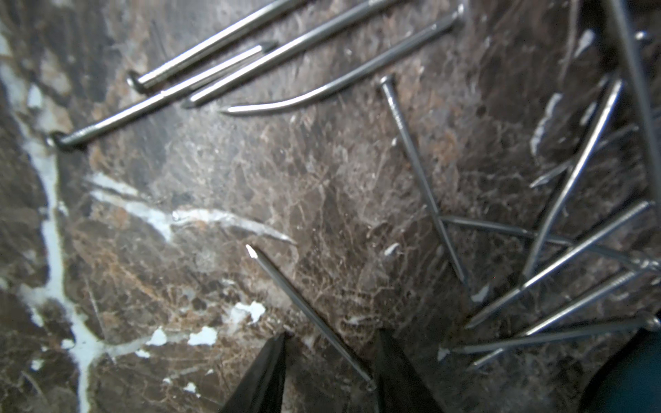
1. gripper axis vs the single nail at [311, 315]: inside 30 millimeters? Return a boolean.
True
